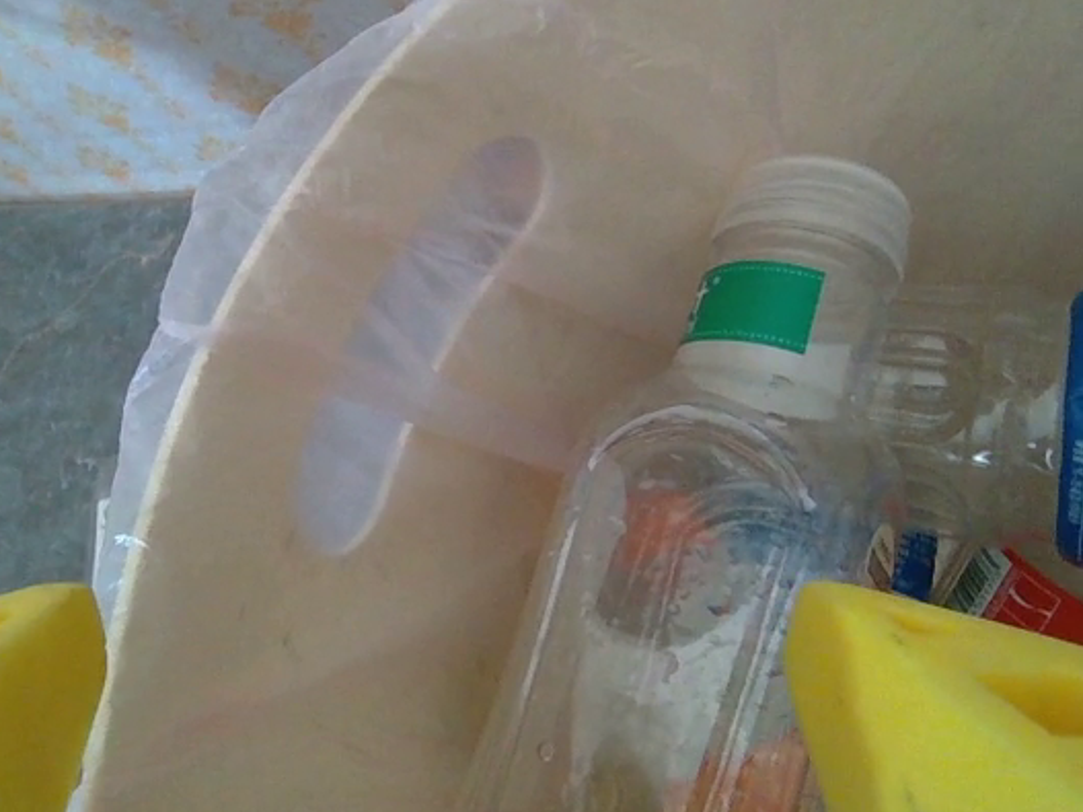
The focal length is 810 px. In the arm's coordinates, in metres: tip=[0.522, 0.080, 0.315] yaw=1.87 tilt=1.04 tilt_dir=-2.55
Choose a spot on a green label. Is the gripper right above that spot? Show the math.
Green label: at (759, 303)
Spot straight below the gripper: (602, 673)
Offset right in the image ≈ 0.039 m
Offset up in the image ≈ 0.068 m
Image right, in the arm's axes = (cos(yaw), sin(yaw)) = (cos(1.87), sin(1.87)) = (-0.295, 0.956)
Image up, in the arm's axes = (-sin(yaw), cos(yaw)) = (-0.956, -0.295)
Move = offset right * image right + offset up * image up = 0.039 * (-0.295, 0.956) + 0.068 * (-0.956, -0.295) = (-0.077, 0.017) m
New position = tip + move = (0.522, 0.080) + (-0.077, 0.017) = (0.445, 0.097) m
Distance to move = sqrt((-0.077)^2 + 0.017^2) = 0.079 m
Lined up (within 0.02 m)? 0.079 >= 0.02, so no
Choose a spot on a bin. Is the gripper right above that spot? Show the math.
Bin: at (449, 243)
Spot straight below the gripper: (602, 673)
Offset right in the image ≈ -0.009 m
Offset up in the image ≈ 0.069 m
Image right, in the arm's axes = (cos(yaw), sin(yaw)) = (cos(1.87), sin(1.87)) = (-0.295, 0.956)
Image up, in the arm's axes = (-sin(yaw), cos(yaw)) = (-0.956, -0.295)
Move = offset right * image right + offset up * image up = -0.009 * (-0.295, 0.956) + 0.069 * (-0.956, -0.295) = (-0.063, -0.029) m
New position = tip + move = (0.522, 0.080) + (-0.063, -0.029) = (0.459, 0.051) m
Distance to move = sqrt((-0.063)^2 + (-0.029)^2) = 0.069 m
Lined up (within 0.02 m)? 0.069 >= 0.02, so no
